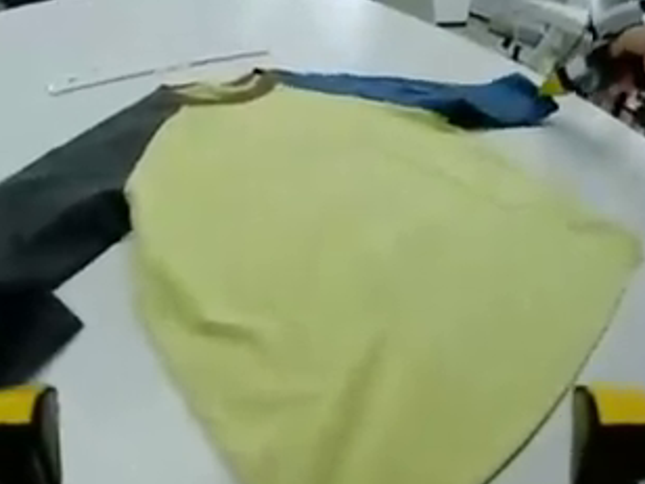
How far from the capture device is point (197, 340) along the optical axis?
8.76 inches

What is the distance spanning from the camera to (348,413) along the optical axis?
0.204m

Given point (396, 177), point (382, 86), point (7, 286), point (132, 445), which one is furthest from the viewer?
point (382, 86)

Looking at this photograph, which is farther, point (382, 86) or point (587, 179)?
point (382, 86)

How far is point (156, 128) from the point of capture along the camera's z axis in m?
0.370

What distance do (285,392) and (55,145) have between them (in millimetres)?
305

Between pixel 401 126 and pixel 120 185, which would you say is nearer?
pixel 120 185

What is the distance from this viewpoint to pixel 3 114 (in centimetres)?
37.5

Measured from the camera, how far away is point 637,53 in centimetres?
36.6

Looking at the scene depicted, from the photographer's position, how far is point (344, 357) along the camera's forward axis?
227mm

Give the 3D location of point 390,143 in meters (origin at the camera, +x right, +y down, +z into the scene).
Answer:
(0.064, -0.091, 0.401)

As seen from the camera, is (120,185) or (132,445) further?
(120,185)

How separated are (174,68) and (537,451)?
0.527 m

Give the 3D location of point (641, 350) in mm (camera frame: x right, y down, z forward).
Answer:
(226, 82, 247)

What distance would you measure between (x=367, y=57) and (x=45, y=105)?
0.435m

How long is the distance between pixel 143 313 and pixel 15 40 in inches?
25.38

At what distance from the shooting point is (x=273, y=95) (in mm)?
443

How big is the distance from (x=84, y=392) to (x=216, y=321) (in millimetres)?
81

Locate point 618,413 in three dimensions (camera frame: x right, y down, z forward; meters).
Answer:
(0.070, 0.042, 0.082)

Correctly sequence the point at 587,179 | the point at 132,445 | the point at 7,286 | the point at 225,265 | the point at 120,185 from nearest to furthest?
1. the point at 132,445
2. the point at 7,286
3. the point at 225,265
4. the point at 120,185
5. the point at 587,179

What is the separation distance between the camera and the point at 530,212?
0.349 m

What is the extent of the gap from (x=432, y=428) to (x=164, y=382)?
13.4 centimetres

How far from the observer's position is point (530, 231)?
1.080 ft
